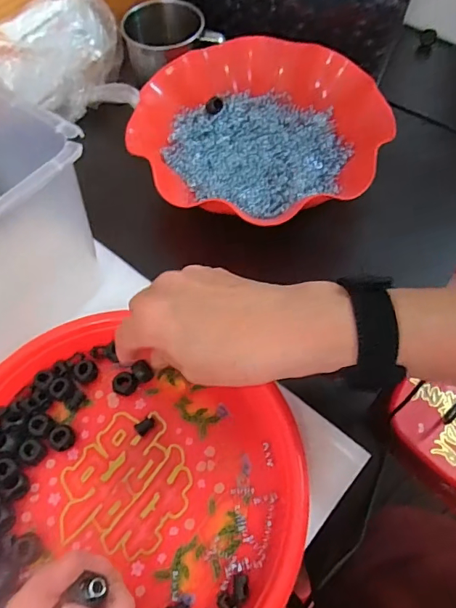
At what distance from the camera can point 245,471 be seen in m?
0.313

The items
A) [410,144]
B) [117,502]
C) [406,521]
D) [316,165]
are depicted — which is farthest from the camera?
[410,144]

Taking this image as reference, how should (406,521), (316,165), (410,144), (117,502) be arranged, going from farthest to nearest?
(410,144), (406,521), (316,165), (117,502)

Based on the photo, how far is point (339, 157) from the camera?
42.9cm

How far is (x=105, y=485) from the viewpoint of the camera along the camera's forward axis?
31.3 centimetres

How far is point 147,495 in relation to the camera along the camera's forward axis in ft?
1.013

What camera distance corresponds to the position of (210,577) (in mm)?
284

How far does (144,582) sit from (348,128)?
1.339ft

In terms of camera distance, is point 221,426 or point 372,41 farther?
point 372,41

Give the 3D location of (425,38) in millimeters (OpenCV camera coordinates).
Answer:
(237, -319, 548)

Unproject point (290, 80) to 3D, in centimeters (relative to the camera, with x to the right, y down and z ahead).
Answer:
(6.4, -22.9, 47.0)

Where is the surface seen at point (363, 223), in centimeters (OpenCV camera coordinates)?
(19.3, -11.4, 65.2)

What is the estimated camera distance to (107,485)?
312mm

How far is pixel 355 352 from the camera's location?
22.7 cm

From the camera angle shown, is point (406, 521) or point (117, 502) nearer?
point (117, 502)

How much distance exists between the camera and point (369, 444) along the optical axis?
0.553 m

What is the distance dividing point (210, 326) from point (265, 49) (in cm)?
35.4

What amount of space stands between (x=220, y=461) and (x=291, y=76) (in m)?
0.381

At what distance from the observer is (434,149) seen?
0.579 m

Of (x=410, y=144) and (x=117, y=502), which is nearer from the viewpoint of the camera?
(x=117, y=502)

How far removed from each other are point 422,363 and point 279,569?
14.7 centimetres

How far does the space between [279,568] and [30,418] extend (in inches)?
7.67

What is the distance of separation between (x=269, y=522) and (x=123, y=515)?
0.314 feet
